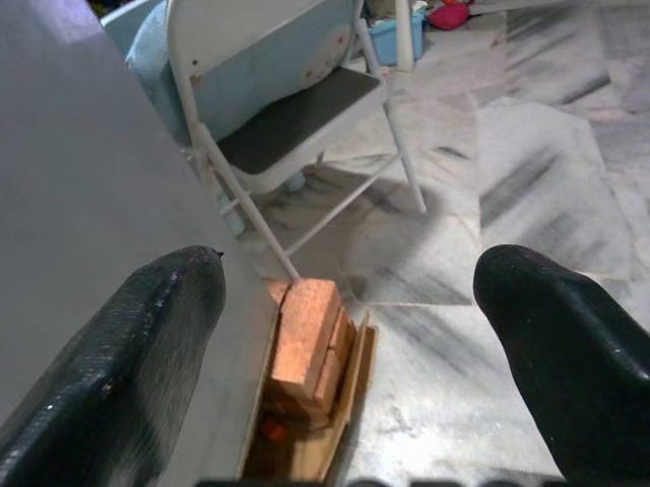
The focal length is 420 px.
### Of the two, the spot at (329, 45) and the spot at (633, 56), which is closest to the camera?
spot at (329, 45)

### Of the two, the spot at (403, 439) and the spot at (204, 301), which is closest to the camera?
spot at (204, 301)

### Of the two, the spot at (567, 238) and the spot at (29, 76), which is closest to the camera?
spot at (29, 76)

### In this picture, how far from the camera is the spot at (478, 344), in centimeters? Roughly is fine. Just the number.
84

